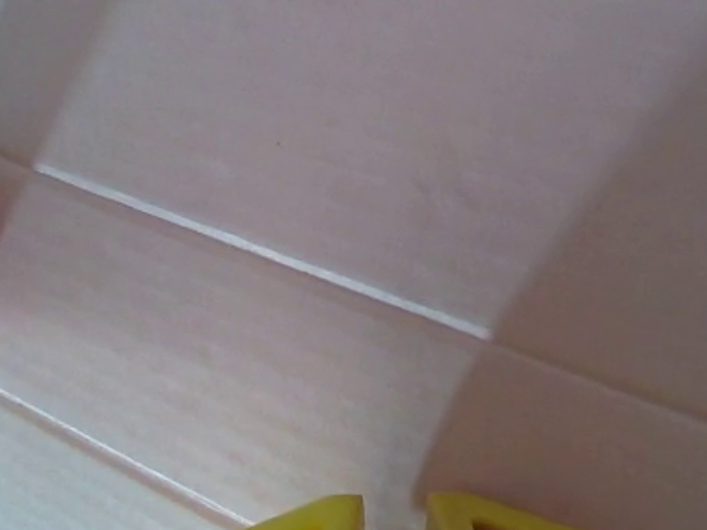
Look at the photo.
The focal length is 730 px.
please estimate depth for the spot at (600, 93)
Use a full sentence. In camera coordinates, the spot at (600, 93) has a depth of 7 centimetres.
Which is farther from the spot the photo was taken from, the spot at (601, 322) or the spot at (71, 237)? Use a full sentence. Between the spot at (71, 237) and the spot at (601, 322), the one that lies farther from the camera is the spot at (71, 237).
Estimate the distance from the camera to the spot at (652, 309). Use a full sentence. In camera coordinates, the spot at (652, 309) has a depth of 8 centimetres.
